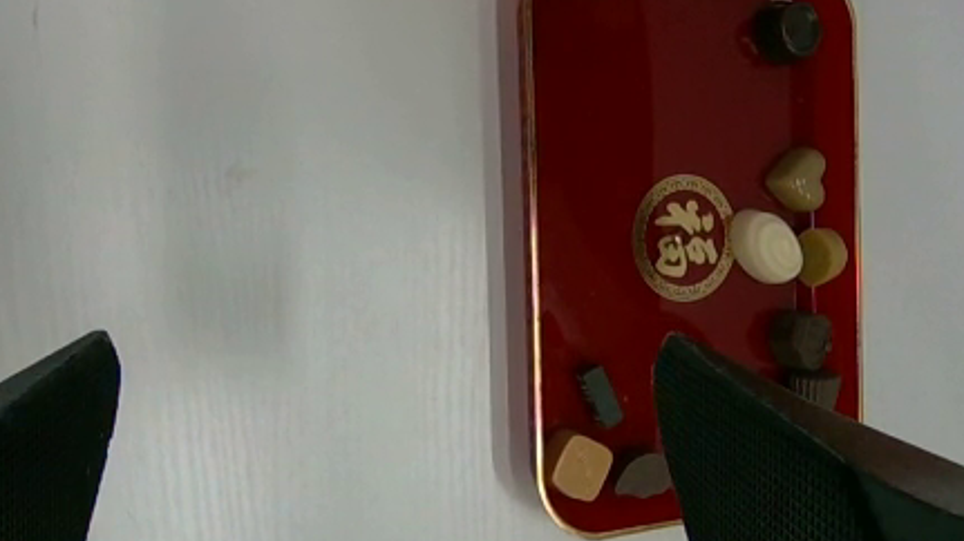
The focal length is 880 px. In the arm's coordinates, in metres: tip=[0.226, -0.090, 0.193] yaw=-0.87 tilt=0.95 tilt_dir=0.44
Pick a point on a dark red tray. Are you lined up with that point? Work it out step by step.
Dark red tray: pixel (649, 86)
Where the gripper would land, going straight down: (225, 315)
Error right in the image ≈ 0.179 m
Error up in the image ≈ 0.095 m
Image right, in the arm's axes = (cos(yaw), sin(yaw)) = (cos(-0.87), sin(-0.87)) = (0.645, -0.764)
Image up, in the arm's axes = (-sin(yaw), cos(yaw)) = (0.764, 0.645)
Move = error right · image right + error up · image up = 0.179 · (0.645, -0.764) + 0.095 · (0.764, 0.645) = (0.188, -0.075) m
New position = tip + move = (0.226, -0.090) + (0.188, -0.075) = (0.414, -0.165) m
Distance to move = √(0.188² + (-0.075)²) = 0.202 m
Lined up (within 0.02 m)? 0.202 ≥ 0.02, so no
